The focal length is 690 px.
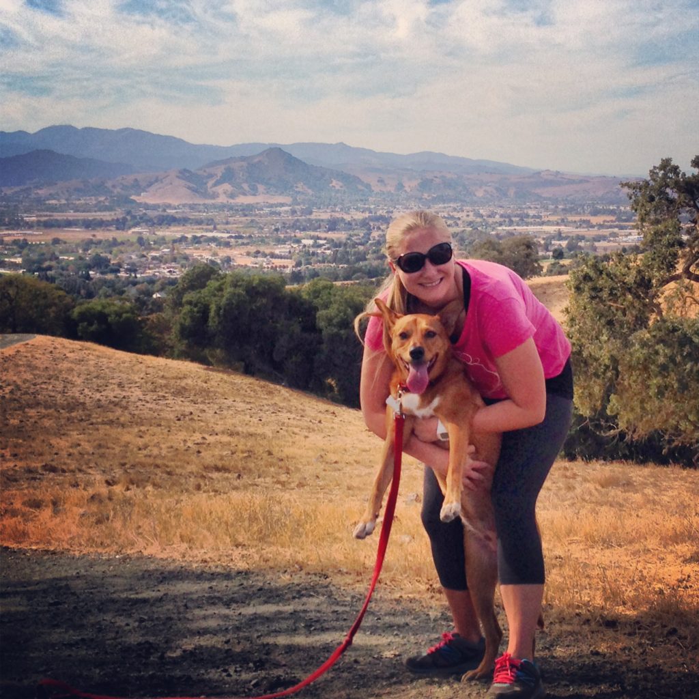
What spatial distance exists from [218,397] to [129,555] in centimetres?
2212

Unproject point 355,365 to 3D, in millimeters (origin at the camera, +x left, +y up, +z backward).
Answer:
(-354, -979, -42281)

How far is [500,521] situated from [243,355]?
39.6 meters

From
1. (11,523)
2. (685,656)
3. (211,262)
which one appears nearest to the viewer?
(685,656)

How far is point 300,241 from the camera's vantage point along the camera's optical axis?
57812mm

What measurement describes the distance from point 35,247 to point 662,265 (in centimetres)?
1903

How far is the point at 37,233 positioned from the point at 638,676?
23170 mm

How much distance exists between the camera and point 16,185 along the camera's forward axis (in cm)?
2675

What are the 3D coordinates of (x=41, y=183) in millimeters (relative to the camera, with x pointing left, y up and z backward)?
(14086, 7597, -31672)

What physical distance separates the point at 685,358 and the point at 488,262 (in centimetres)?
1452

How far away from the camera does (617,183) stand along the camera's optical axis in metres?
23.0

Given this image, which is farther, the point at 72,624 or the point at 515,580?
the point at 72,624

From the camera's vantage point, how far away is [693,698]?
142 inches

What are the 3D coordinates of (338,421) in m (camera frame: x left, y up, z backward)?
(0.47, -3.03, -29.14)

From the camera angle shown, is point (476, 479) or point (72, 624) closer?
point (476, 479)

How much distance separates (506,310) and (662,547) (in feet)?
16.2

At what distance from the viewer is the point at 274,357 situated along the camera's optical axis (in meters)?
42.7

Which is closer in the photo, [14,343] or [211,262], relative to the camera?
[14,343]

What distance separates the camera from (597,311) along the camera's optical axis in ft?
61.5

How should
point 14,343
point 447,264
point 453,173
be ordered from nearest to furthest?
1. point 447,264
2. point 14,343
3. point 453,173

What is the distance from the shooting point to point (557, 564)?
632 centimetres

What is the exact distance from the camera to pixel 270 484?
16359 millimetres

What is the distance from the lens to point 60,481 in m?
13.3
